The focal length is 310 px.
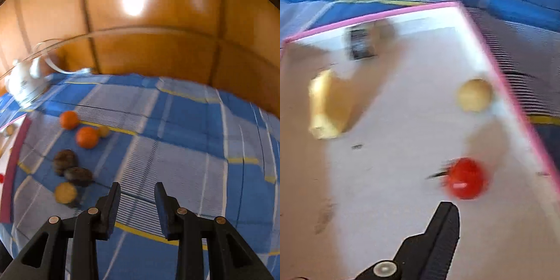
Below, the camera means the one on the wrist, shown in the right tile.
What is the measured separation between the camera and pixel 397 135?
0.760ft

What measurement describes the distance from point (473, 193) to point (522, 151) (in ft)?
0.154

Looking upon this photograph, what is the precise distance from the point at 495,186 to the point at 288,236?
5.76 inches

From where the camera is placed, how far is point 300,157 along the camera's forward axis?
0.230 metres

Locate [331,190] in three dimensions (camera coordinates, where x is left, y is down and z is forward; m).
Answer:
(0.064, 0.035, 0.210)

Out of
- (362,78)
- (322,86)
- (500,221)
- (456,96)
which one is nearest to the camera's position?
(500,221)

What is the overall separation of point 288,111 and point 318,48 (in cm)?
7.9

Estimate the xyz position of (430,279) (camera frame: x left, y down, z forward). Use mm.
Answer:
(-1, 39, 82)

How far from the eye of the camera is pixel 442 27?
309 millimetres

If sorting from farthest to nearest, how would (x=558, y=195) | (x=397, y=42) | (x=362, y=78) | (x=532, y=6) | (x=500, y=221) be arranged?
(x=532, y=6) > (x=397, y=42) > (x=362, y=78) > (x=500, y=221) > (x=558, y=195)

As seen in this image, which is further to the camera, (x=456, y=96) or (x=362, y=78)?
(x=362, y=78)

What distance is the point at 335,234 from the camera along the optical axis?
190mm

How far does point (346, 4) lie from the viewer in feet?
1.235

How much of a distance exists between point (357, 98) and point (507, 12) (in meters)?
0.198

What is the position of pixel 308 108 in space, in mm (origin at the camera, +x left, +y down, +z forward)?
(100, -26, 262)

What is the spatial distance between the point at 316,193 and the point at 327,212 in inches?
0.73

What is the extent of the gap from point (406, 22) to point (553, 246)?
247 millimetres

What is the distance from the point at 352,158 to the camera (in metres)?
0.225

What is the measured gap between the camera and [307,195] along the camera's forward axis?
21.0cm

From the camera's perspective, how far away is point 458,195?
182 mm

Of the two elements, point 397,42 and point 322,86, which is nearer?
point 322,86

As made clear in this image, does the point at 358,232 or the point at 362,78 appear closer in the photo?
the point at 358,232

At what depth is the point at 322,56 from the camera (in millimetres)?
304
